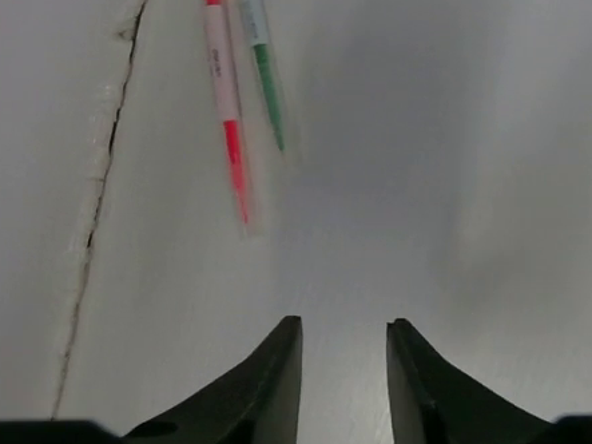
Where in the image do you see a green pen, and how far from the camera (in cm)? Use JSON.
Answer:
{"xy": [259, 50], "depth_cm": 23.4}

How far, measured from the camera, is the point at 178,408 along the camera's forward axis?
8.7 cm

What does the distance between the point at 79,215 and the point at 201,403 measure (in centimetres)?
19.0

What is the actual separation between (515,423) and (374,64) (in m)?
0.18

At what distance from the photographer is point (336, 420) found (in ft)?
0.79

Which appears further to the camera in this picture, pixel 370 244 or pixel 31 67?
pixel 31 67

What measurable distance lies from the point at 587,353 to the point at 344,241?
119 mm

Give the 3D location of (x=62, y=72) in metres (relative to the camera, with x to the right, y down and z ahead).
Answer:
(-0.104, -0.066, 0.251)

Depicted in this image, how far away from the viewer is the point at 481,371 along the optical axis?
226 mm

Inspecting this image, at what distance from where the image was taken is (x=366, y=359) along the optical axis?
236 millimetres

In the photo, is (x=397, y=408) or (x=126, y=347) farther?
(x=126, y=347)

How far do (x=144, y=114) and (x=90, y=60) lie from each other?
0.03 m

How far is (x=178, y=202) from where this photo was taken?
0.25m

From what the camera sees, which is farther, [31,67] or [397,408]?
[31,67]

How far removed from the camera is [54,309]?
0.858 ft

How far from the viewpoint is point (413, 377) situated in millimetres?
96

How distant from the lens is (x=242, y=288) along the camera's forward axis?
0.25m

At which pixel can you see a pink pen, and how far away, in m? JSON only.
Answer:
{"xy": [226, 104], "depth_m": 0.238}

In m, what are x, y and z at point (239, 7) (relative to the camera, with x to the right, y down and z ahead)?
(-0.023, -0.092, 0.235)
